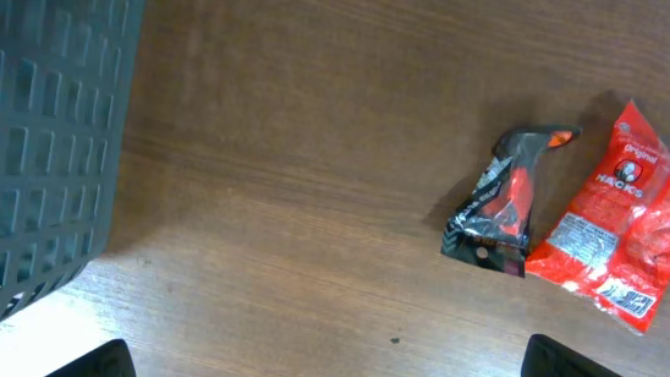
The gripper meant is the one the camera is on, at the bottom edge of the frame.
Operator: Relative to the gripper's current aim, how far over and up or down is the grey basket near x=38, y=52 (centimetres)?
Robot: 16.7 cm left, 5.9 cm up
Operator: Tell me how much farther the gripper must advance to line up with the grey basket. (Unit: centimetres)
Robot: 17.3 cm
